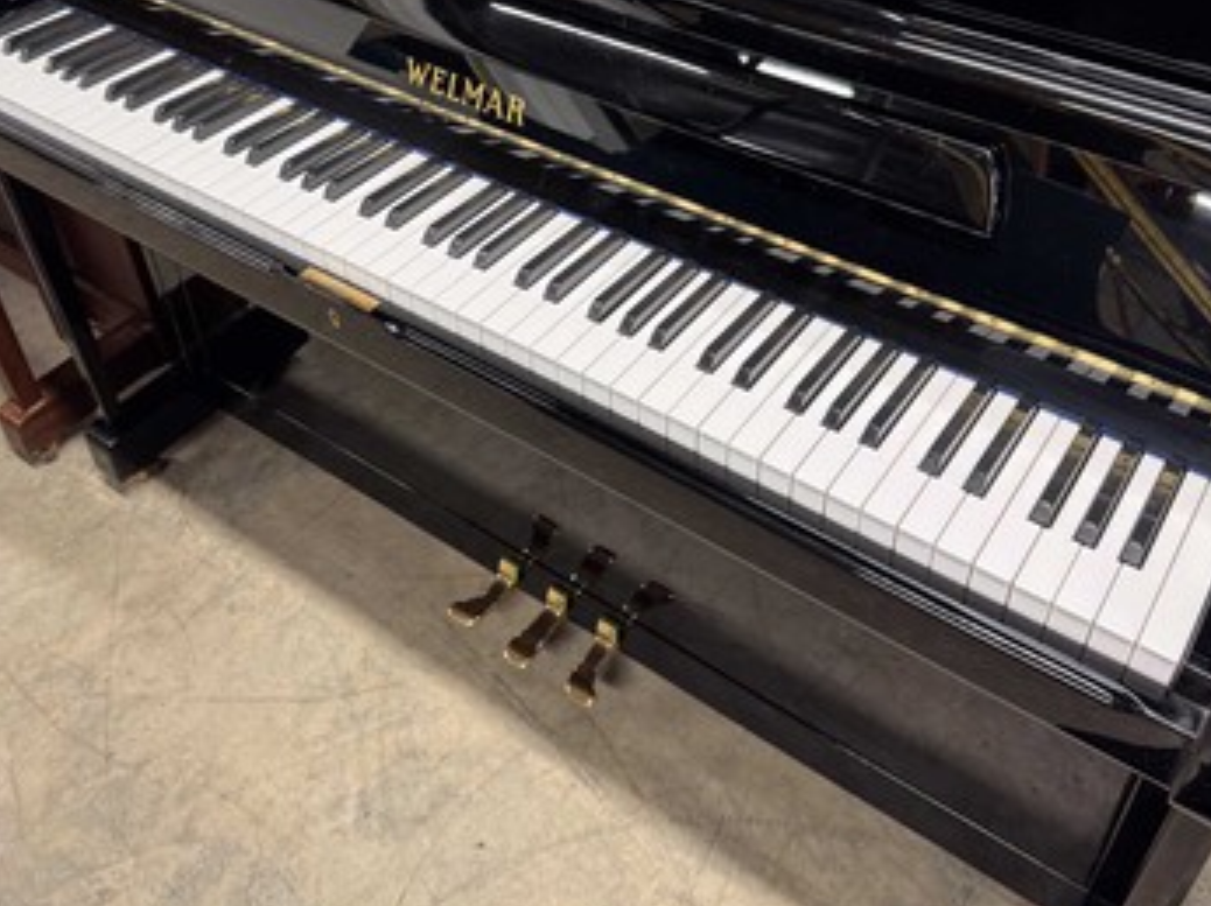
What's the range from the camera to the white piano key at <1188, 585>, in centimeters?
97.5 centimeters.

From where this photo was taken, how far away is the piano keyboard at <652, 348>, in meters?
1.156 meters.

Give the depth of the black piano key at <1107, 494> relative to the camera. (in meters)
1.021 meters.

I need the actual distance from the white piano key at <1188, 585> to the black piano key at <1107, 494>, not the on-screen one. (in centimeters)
7.6 centimeters.

